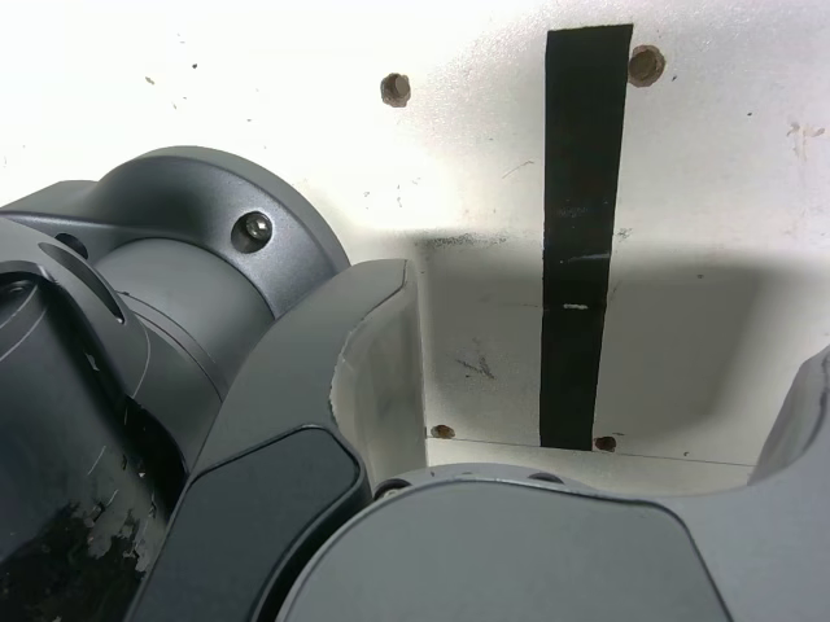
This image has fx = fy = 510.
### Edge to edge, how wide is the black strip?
20 mm

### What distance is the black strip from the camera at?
152 mm

